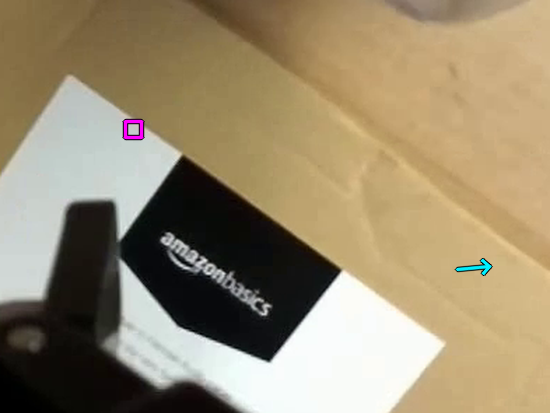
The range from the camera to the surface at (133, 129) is 27.8 cm.
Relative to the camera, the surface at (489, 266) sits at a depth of 28.2 cm.
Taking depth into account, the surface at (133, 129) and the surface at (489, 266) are 10.3 cm apart.
